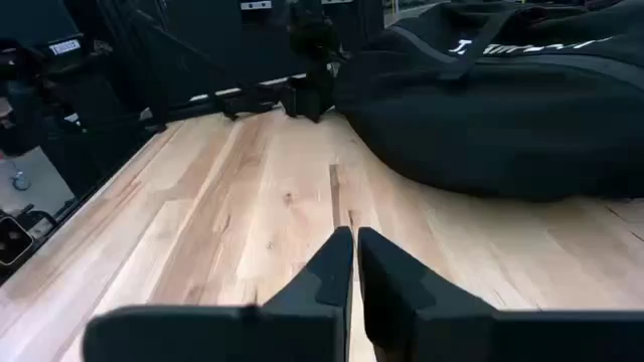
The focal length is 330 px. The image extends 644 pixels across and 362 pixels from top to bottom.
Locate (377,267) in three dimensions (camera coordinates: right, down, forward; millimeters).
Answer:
(13, 20, 78)

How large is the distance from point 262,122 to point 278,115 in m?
0.036

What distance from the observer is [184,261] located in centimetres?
32.0

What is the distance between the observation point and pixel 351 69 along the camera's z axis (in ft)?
1.418

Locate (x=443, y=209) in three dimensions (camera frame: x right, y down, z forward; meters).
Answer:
(0.115, 0.026, 0.311)

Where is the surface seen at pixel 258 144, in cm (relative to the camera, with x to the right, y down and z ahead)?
(-10.6, -6.2, 53.1)

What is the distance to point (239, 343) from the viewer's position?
0.035m

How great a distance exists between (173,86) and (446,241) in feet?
2.334

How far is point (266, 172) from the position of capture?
1.457 feet

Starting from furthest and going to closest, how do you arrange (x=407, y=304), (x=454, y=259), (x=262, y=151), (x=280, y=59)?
(x=280, y=59), (x=262, y=151), (x=454, y=259), (x=407, y=304)

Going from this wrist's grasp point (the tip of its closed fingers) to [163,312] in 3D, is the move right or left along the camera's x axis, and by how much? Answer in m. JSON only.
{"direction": "left", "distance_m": 0.027}

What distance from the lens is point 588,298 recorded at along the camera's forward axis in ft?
0.690

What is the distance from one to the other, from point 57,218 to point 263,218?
0.310 meters

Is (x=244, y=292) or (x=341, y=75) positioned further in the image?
(x=341, y=75)

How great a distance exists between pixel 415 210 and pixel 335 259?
0.255 meters

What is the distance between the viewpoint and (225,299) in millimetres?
270

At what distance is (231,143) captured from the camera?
55.8 centimetres

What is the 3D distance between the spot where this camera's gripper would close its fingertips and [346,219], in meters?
0.219

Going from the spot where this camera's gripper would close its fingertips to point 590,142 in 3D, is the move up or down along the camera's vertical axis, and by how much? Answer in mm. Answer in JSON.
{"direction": "up", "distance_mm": 48}

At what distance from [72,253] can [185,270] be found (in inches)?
6.51

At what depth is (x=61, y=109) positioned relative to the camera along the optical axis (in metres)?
0.728

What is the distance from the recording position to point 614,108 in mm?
224

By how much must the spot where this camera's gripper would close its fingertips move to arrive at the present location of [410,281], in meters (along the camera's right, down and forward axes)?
(0.007, 0.002, -0.042)

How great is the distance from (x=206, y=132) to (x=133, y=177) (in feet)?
0.542

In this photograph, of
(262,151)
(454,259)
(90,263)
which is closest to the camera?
(454,259)

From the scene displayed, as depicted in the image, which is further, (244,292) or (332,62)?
(332,62)
